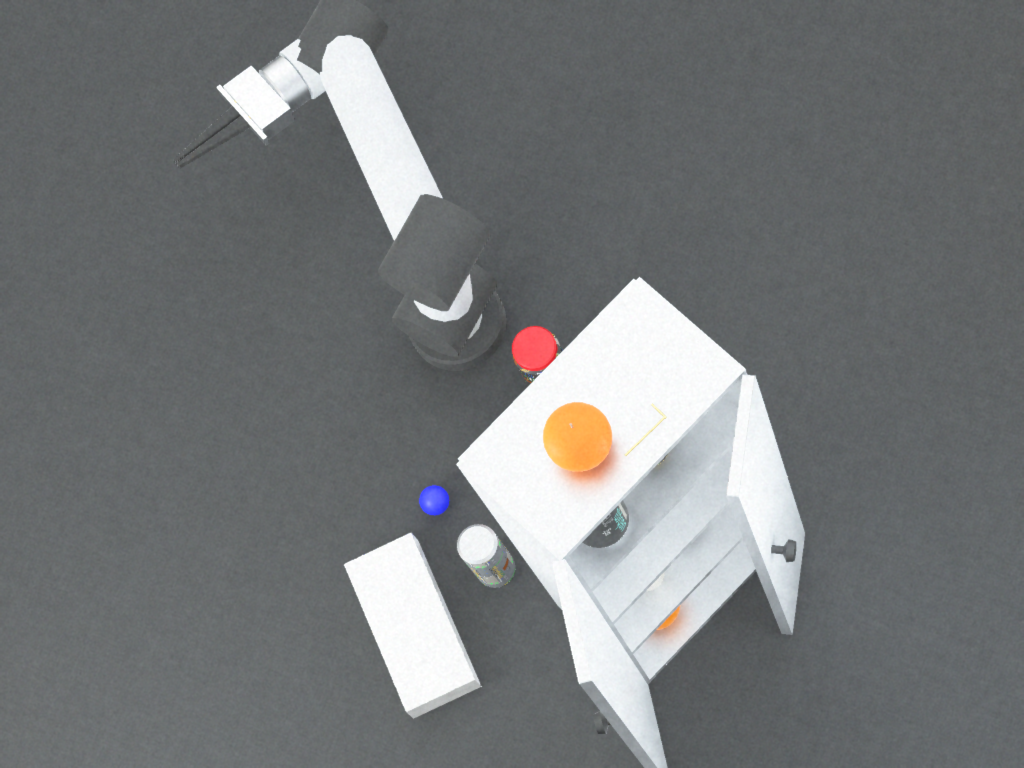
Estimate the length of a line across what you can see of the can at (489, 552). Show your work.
Real size ≈ 5.0 cm
Opposite edges: (470, 567), (501, 544)
Size in pixels = sqrt((501 - 470)^2 + (567 - 544)^2) = 39 px
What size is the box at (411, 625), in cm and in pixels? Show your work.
Real size ≈ 22.6 cm
Opposite edges: (378, 548), (445, 702)
Size in pixels = sqrt((445 - 378)^2 + (702 - 548)^2) = 168 px
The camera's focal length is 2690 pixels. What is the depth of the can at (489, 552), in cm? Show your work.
Depth = focal length * real size / size in pixels = 2690 * 5.0 / 39 = 344.9 cm
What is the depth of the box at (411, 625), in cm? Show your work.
Depth = focal length * real size / size in pixels = 2690 * 22.6 / 168 = 361.9 cm
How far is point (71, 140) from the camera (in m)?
3.892
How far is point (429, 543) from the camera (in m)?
3.600
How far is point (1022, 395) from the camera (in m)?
3.513
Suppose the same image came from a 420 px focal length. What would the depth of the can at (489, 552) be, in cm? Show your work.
Depth = focal length * real size / size in pixels = 420 * 5.0 / 39 = 53.8 cm
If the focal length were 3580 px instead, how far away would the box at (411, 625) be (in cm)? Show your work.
Depth = focal length * real size / size in pixels = 3580 * 22.6 / 168 = 481.6 cm
